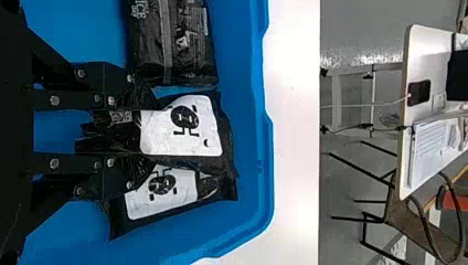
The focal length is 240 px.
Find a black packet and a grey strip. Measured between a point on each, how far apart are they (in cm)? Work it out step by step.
Black packet: pixel (171, 50), depth ≈ 21.7 cm
Grey strip: pixel (166, 35), depth ≈ 21.1 cm
Difference across the image ≈ 1.1 cm
Depth difference = 21.7 - 21.1 = 0.6 cm
Total distance = sqrt(difference across the image^2 + depth difference^2) = sqrt(1.1^2 + 0.6^2) = 1.3 cm
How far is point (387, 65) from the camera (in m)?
0.89
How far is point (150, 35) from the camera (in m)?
0.21
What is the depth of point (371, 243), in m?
2.44
